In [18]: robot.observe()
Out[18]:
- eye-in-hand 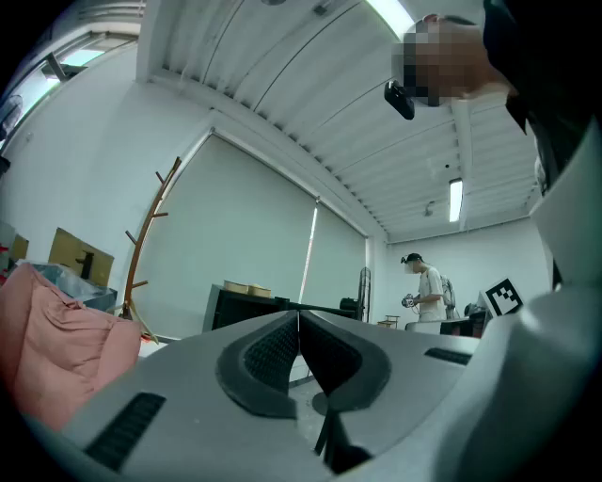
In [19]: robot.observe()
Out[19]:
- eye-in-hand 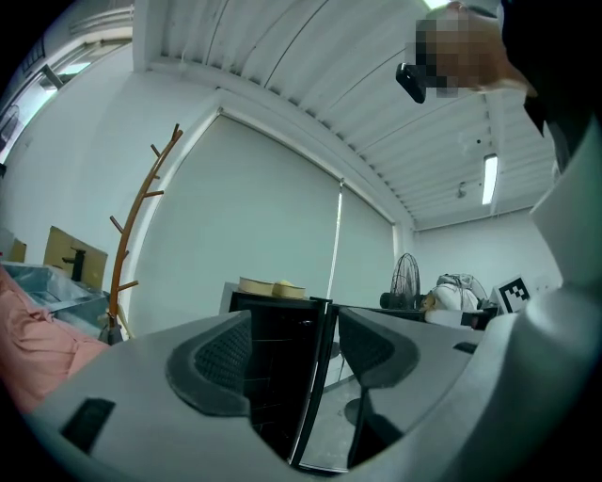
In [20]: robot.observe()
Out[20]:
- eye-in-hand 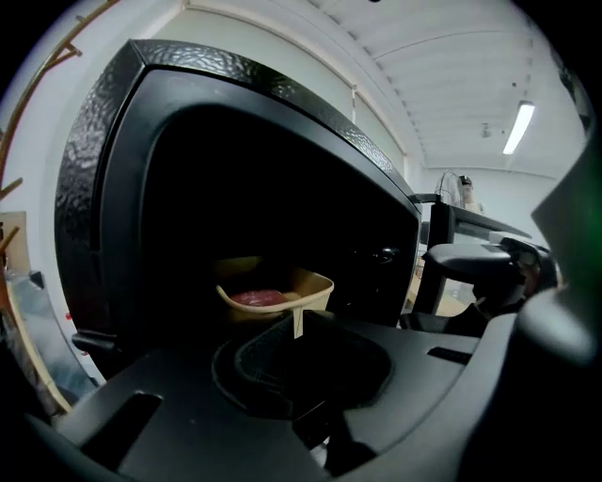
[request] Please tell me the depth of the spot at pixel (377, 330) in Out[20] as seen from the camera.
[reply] It's roughly 6 centimetres from the lens.
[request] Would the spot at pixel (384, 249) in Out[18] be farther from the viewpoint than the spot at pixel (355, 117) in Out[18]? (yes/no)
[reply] yes
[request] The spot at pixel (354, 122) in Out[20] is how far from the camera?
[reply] The depth is 108 centimetres.
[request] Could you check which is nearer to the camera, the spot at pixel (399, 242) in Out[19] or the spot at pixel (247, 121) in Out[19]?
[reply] the spot at pixel (247, 121) in Out[19]
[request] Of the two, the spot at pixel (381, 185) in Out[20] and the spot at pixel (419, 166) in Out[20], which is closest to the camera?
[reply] It's the spot at pixel (381, 185) in Out[20].
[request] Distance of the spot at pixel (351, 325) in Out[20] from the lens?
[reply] Around 8 centimetres.
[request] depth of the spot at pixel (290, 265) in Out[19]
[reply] The camera is 126 centimetres from the spot at pixel (290, 265) in Out[19].
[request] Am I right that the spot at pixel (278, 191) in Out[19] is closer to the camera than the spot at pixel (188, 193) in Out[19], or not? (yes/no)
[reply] no
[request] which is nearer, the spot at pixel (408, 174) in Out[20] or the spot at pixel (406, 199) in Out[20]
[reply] The spot at pixel (406, 199) in Out[20] is the nearer one.
